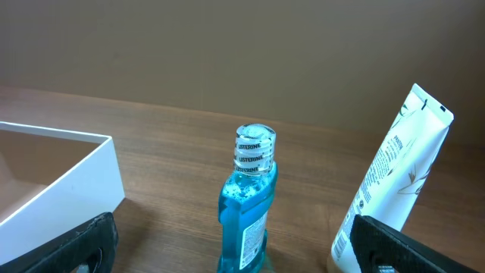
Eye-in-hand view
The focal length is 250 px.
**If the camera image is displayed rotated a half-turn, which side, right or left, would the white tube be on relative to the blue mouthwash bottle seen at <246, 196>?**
Left.

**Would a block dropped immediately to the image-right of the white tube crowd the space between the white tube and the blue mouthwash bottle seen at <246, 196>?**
No.

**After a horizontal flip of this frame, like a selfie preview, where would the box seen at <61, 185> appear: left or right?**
Right.

